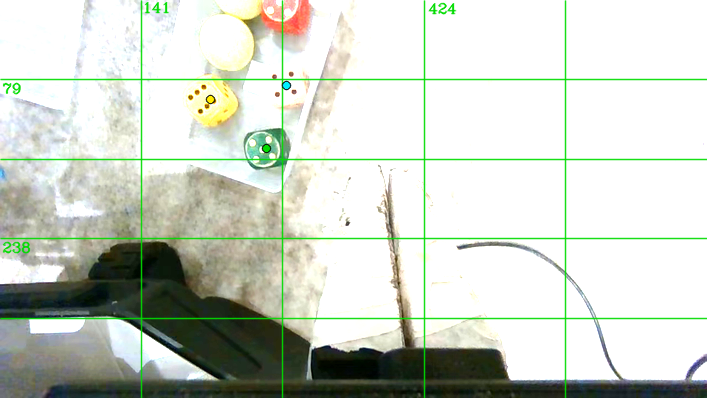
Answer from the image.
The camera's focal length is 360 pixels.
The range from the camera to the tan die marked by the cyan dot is 45.7 cm.
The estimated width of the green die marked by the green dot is 6.0 cm.
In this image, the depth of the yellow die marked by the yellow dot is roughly 45.8 cm.
